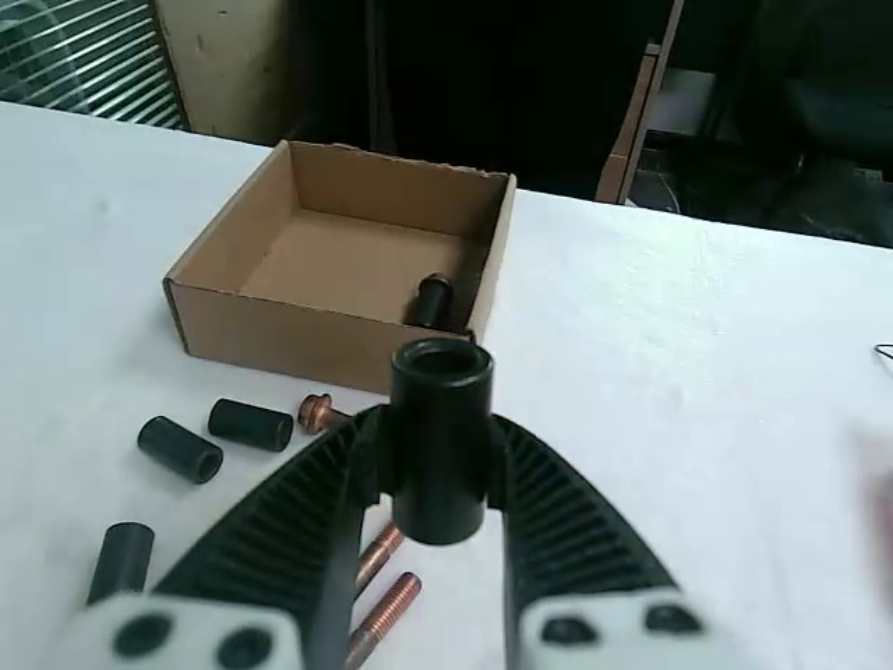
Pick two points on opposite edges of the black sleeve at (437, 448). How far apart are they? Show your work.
True span ≈ 4.3 cm
Edge pixels: (437, 338), (437, 545)
Span in the image = 545 - 338 = 207 px
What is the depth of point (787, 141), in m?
1.43
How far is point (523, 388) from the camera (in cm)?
33.2
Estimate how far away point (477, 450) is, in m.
0.13
